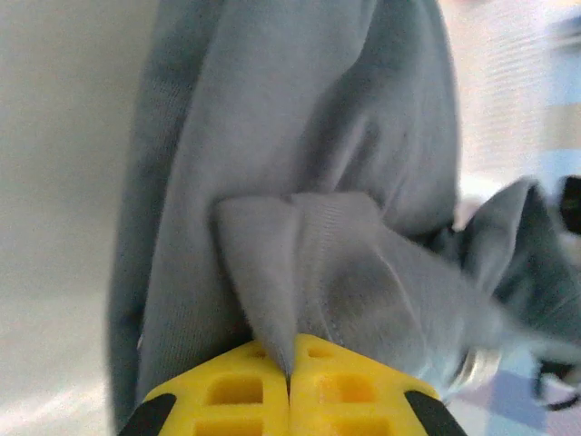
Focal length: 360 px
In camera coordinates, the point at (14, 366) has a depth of fourteen centimetres.
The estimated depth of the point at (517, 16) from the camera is fifty-eight centimetres.
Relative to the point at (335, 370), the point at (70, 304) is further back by eight centimetres.
